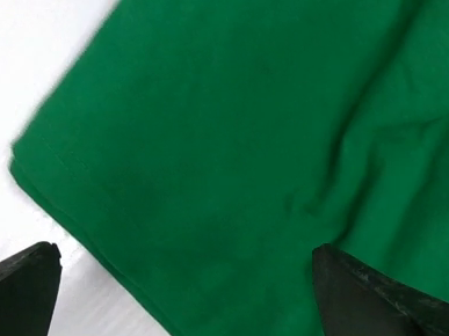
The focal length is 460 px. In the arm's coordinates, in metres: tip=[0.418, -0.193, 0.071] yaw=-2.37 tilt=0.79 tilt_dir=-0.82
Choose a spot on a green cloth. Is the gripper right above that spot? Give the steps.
Green cloth: at (299, 84)
Spot straight below the gripper: (187, 227)
Error right in the image ≈ 0.047 m
Error up in the image ≈ 0.060 m
Image right, in the arm's axes = (cos(yaw), sin(yaw)) = (cos(-2.37), sin(-2.37)) = (-0.717, -0.697)
Image up, in the arm's axes = (-sin(yaw), cos(yaw)) = (0.697, -0.717)
Move = error right × image right + error up × image up = 0.047 × (-0.717, -0.697) + 0.060 × (0.697, -0.717) = (0.008, -0.076) m
Target = tip + move = (0.418, -0.193) + (0.008, -0.076) = (0.426, -0.269) m
Length of the move = √(0.008² + (-0.076)²) = 0.076 m
Lined up (within 0.02 m)? 0.076 ≥ 0.02, so no
